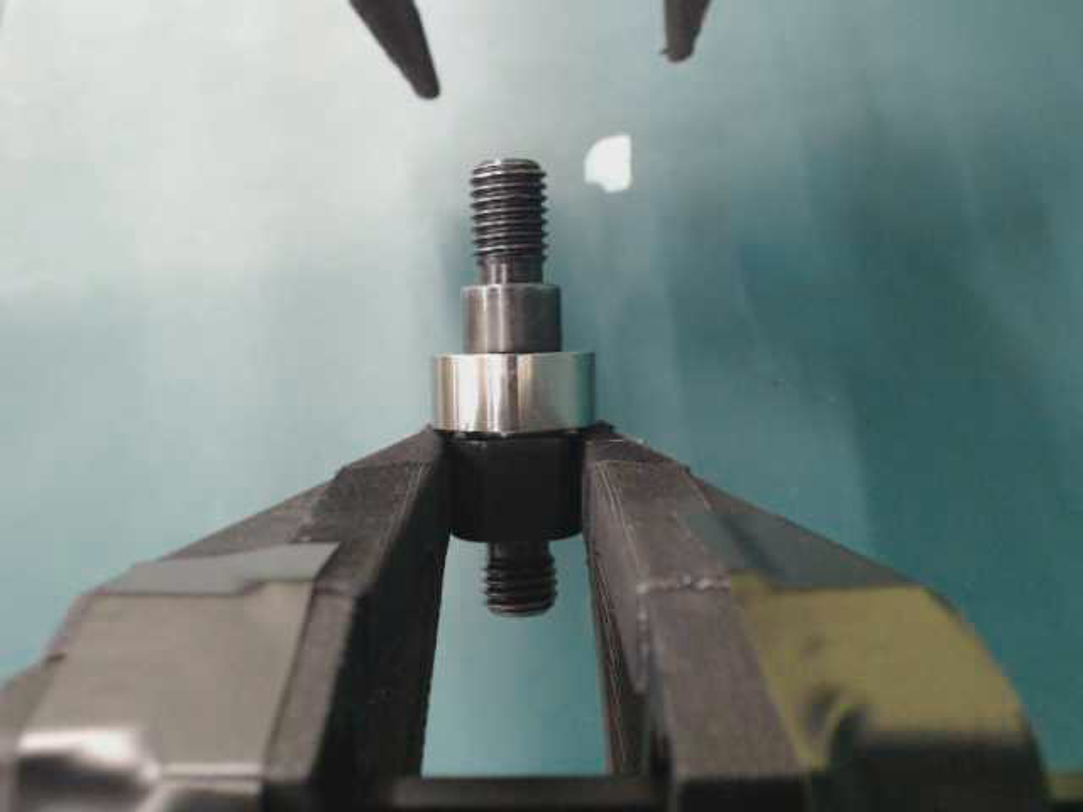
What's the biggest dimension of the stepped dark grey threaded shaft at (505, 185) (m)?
0.015 m.
